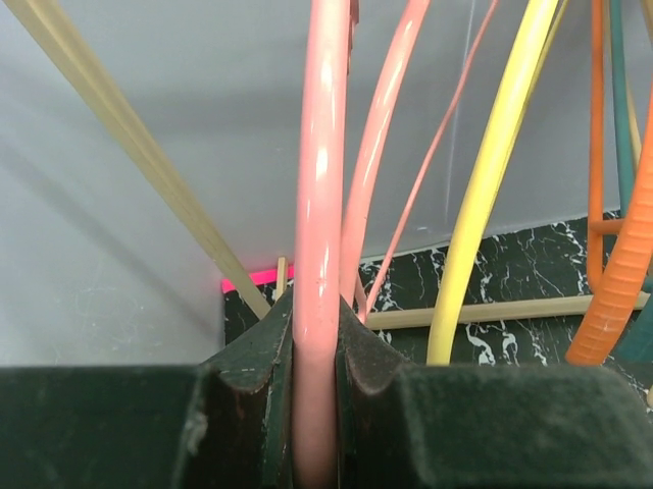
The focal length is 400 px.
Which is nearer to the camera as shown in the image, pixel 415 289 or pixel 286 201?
pixel 286 201

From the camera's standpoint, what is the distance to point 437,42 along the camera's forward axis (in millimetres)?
421

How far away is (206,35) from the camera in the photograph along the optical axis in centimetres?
39.5

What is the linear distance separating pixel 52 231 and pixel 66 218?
24mm

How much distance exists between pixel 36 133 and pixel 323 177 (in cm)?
36.5

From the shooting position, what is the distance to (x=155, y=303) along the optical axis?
497mm

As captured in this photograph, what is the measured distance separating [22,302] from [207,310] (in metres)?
0.35

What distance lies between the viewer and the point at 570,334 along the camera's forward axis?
56.9cm

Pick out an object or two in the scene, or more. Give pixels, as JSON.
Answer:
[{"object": "pink hanger", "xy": [321, 183]}]

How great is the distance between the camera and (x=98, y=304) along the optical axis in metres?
0.39

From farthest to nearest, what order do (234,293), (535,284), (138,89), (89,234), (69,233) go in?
(234,293)
(535,284)
(138,89)
(89,234)
(69,233)

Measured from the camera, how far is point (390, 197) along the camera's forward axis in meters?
0.61

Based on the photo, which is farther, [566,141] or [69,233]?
[566,141]

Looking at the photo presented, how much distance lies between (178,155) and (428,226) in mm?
408

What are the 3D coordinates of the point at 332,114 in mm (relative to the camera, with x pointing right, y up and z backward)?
(3, 33, -100)

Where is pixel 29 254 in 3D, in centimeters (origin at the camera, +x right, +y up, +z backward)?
(-23.6, -0.6, -32.1)

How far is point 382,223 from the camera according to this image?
65.6 cm

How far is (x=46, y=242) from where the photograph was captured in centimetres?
34.1
